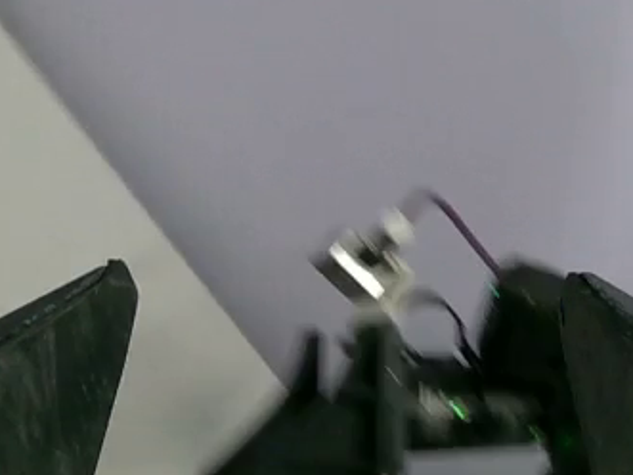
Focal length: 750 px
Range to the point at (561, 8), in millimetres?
720 mm.
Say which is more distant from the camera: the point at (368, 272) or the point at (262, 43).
The point at (262, 43).
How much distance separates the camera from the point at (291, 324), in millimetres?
873 mm.
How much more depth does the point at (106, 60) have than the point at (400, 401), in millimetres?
456 mm.
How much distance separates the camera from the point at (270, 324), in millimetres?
880 mm.
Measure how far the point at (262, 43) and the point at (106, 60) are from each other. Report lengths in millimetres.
192 mm.
